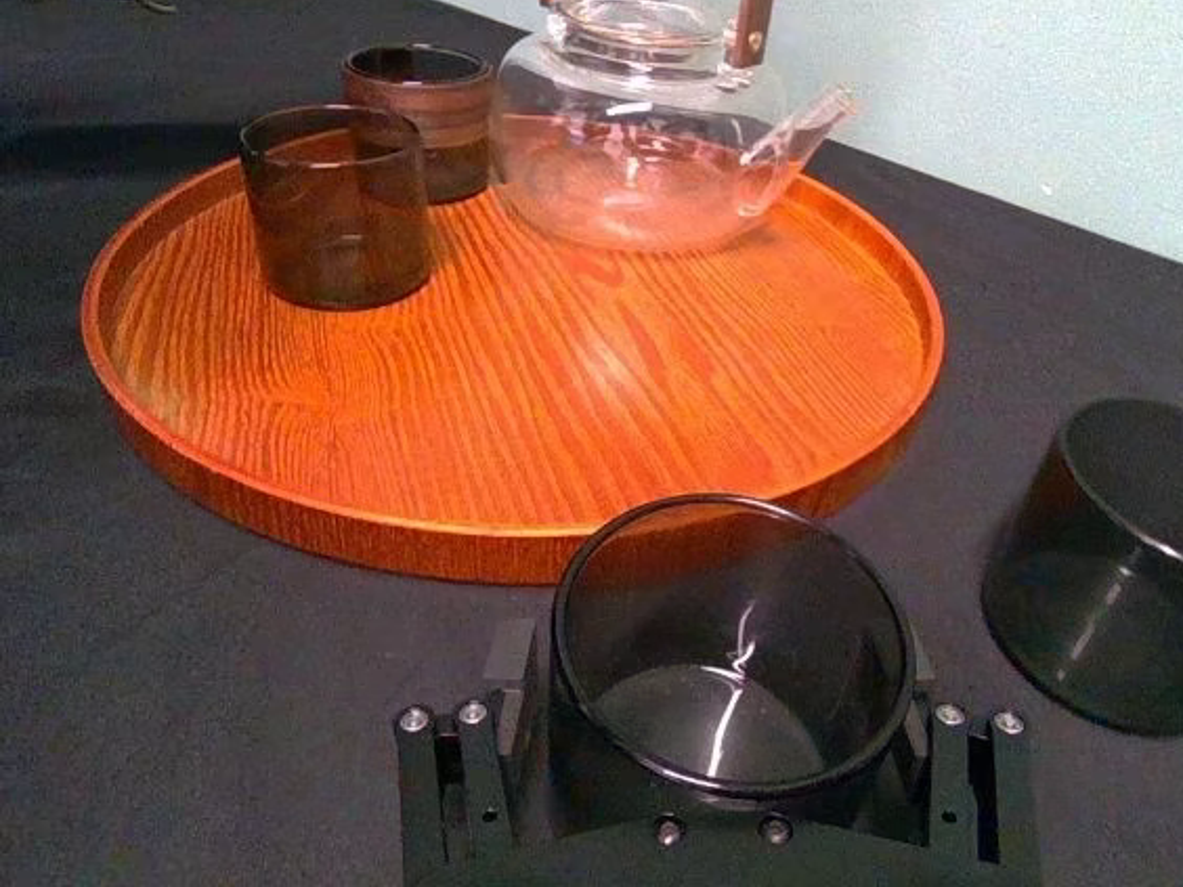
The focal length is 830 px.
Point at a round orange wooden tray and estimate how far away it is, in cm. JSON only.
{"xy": [523, 363], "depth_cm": 30.5}
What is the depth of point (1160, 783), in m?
0.195
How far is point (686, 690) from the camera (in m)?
0.191
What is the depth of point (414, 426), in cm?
26.9
